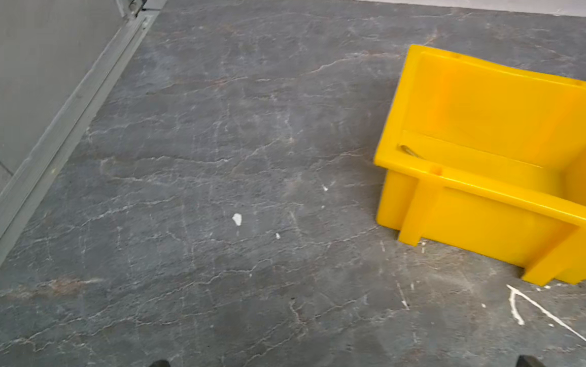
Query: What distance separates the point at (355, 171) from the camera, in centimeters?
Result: Around 29.2 cm.
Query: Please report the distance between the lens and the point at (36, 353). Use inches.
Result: It's roughly 9.1 in from the lens.
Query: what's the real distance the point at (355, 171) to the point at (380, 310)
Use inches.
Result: Somewhere around 4.5 in.
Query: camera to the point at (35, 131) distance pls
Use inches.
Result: Roughly 14.6 in.
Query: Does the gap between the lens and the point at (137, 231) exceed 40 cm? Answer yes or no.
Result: no
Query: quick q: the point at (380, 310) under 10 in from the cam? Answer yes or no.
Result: yes
